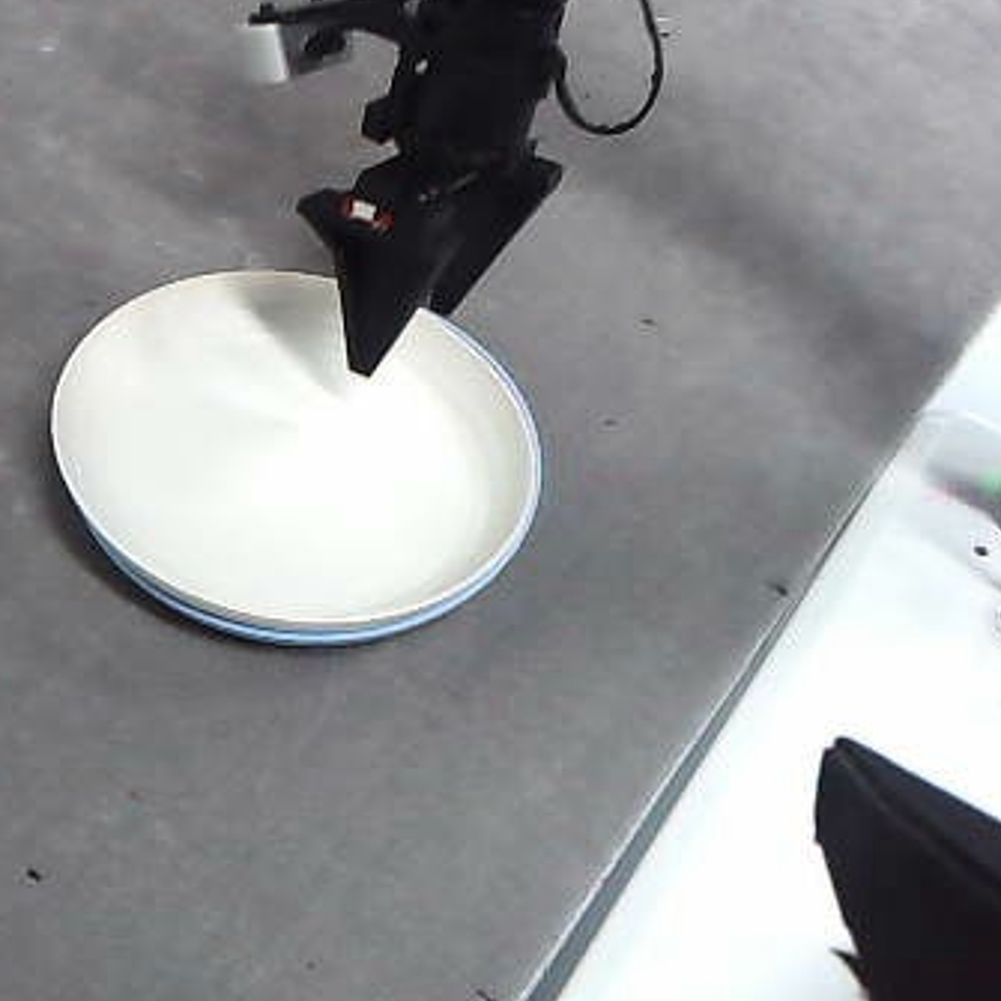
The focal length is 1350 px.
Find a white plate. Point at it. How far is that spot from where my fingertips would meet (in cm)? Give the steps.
Where the fingertips would meet: at (332, 784), depth ~ 12.3 cm
White plate: at (288, 494), depth ~ 57.2 cm
Ahead = object depth - fingertip depth = 57.2 - 12.3 = 44.9 cm
Right of the fingertips ~ -1.5 cm
Down from the fingertips ~ -1.4 cm
Straight-line distance = sqrt(ahead**2 + right**2 + down**2) = sqrt(44.9**2 + (-1.5)**2 + (-1.4)**2) = 44.9 cm
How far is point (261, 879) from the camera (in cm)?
47.2
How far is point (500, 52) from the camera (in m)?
0.502
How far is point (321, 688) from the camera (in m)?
0.523
